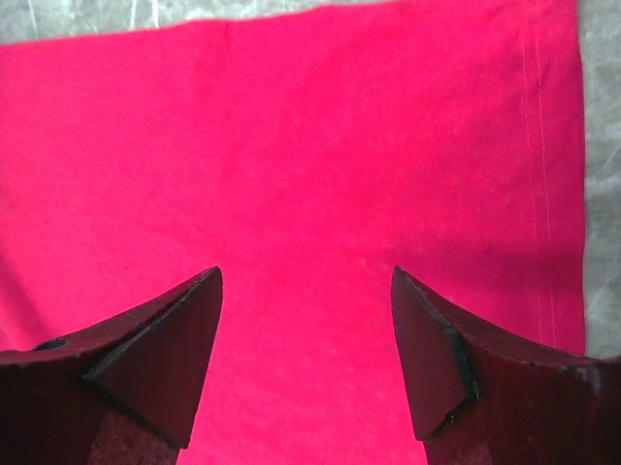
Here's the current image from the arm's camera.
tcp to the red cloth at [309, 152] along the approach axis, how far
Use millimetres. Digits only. 96
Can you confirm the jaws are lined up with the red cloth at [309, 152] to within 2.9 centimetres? Yes.
